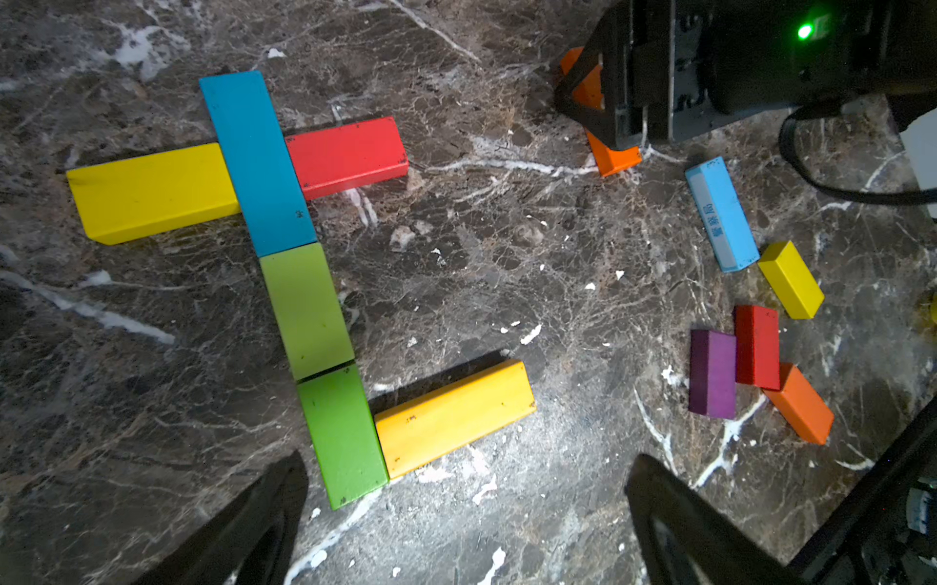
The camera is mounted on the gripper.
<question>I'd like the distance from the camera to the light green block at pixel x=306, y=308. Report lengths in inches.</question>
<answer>6.5 in</answer>
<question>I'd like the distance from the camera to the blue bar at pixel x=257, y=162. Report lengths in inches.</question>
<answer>6.5 in</answer>
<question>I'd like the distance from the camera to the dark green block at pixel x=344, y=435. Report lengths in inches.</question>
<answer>6.5 in</answer>
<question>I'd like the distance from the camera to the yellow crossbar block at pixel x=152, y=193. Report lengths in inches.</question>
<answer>6.0 in</answer>
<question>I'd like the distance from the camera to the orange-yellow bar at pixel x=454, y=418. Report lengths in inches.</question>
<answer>7.1 in</answer>
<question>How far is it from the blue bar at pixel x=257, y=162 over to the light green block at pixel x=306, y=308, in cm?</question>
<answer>7.4 cm</answer>
